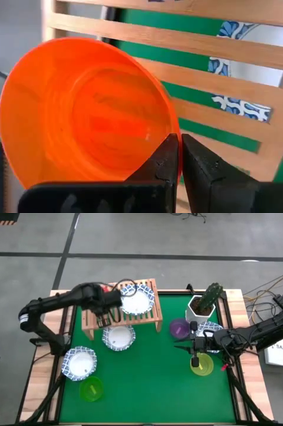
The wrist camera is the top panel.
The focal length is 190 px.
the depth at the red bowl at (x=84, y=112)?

16.1 cm

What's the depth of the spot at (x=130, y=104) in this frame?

15.0 cm

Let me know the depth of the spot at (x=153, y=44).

16.2 cm

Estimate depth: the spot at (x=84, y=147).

16.3 cm

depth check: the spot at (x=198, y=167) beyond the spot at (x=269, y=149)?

No

